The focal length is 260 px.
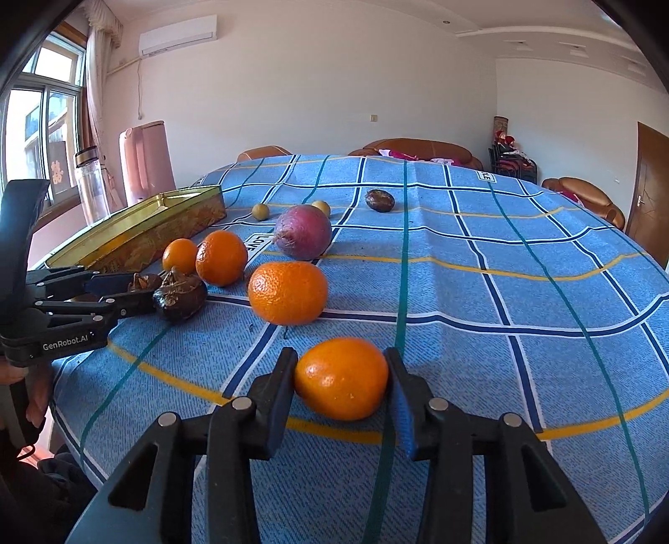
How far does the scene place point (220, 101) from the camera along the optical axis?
1.80 metres

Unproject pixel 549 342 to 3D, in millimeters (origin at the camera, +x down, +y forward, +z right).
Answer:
(37, 128, 144)

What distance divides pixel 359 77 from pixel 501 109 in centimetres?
270.6

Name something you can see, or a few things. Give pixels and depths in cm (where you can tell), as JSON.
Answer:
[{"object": "tin", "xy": [146, 234], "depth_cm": 23.7}, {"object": "bottle", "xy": [92, 184]}, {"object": "small orange", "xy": [341, 385], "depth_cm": 8.8}, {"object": "pink kettle", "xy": [146, 159], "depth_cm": 39.8}]

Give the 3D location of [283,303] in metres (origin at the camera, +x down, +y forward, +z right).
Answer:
(0.008, 0.135, -0.029)

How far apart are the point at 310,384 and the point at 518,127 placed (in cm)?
475.9

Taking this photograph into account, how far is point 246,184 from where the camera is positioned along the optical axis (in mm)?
458

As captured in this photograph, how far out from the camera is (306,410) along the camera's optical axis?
108mm

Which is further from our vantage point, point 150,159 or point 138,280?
point 150,159

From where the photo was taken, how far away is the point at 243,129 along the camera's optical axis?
2.06 metres

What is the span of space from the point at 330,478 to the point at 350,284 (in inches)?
5.43

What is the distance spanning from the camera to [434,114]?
2.69m

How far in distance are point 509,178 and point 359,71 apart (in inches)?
111.33

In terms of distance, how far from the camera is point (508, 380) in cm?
11.0

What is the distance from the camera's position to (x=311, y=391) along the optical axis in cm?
9.1

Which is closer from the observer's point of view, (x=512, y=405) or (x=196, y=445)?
(x=196, y=445)

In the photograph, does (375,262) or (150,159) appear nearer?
(375,262)

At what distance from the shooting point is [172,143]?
1.82m
